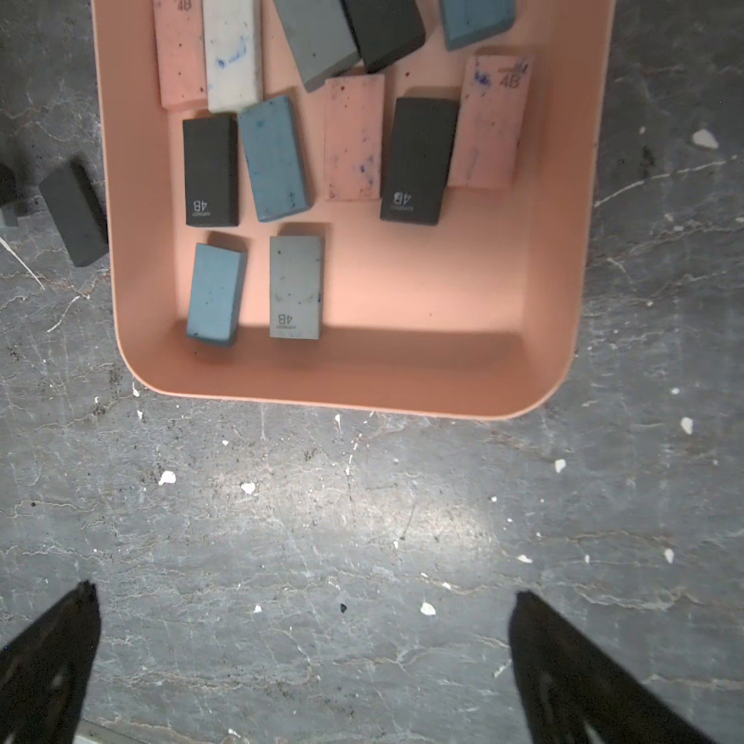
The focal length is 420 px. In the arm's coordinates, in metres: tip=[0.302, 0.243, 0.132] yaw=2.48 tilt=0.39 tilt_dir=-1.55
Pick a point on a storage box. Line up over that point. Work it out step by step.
Storage box: pixel (444, 309)
Going straight down, the gripper lands at: (375, 438)
Error right in the image ≈ 0.031 m
Error up in the image ≈ 0.061 m
Image right, in the arm's axes = (cos(yaw), sin(yaw)) = (cos(2.48), sin(2.48)) = (-0.789, 0.614)
Image up, in the arm's axes = (-sin(yaw), cos(yaw)) = (-0.614, -0.789)
Move = error right × image right + error up × image up = 0.031 × (-0.789, 0.614) + 0.061 × (-0.614, -0.789) = (-0.062, -0.029) m
Goal = tip + move = (0.302, 0.243) + (-0.062, -0.029) = (0.240, 0.214) m
Distance to move = √((-0.062)² + (-0.029)²) = 0.068 m
Lined up already (within 0.02 m)? 0.068 ≥ 0.02, so no
